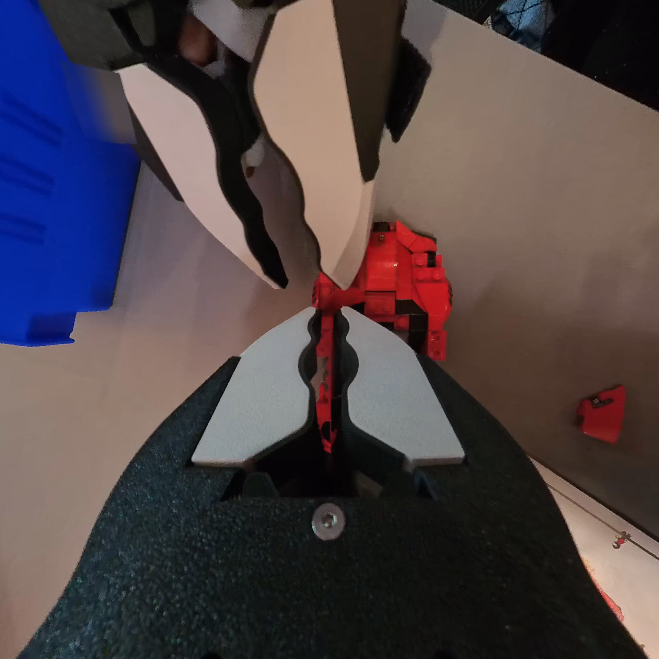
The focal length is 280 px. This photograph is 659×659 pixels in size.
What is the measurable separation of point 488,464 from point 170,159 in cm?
13.5

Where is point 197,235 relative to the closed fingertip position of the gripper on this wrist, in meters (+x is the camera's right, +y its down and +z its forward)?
(-0.087, -0.053, 0.038)

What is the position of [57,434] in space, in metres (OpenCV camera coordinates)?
(-0.198, 0.076, 0.200)

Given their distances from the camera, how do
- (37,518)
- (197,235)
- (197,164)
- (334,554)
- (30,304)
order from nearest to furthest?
1. (334,554)
2. (197,164)
3. (30,304)
4. (197,235)
5. (37,518)

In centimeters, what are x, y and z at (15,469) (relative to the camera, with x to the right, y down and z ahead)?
(-23.4, 10.4, 20.6)

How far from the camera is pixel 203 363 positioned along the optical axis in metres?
0.185

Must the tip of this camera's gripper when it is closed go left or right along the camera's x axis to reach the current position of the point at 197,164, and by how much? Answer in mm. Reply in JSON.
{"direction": "left", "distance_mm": 46}

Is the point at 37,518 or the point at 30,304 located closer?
the point at 30,304

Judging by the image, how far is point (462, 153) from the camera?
159mm

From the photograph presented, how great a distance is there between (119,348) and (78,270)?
0.057m

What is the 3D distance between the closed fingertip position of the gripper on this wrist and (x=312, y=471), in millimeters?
87

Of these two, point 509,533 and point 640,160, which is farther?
point 640,160

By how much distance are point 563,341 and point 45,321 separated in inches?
11.22

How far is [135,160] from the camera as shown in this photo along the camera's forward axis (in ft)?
0.592

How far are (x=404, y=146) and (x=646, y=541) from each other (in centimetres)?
26.0

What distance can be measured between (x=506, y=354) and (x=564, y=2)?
0.321 meters

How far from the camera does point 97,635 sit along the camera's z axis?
0.038 m

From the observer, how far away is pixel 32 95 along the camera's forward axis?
0.386 feet

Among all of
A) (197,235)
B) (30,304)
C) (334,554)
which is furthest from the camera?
(197,235)

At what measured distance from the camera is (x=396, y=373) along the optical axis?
0.287ft

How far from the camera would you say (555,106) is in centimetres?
15.2

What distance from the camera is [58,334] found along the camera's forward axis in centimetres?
15.9

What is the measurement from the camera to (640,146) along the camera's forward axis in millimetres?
147

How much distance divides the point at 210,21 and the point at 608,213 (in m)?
0.202

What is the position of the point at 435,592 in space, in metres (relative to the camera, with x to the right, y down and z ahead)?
(0.016, 0.040, 0.042)

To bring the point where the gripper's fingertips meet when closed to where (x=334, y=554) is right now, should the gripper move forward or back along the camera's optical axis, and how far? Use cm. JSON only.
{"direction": "back", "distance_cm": 9.9}

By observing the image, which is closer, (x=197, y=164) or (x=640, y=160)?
(x=197, y=164)
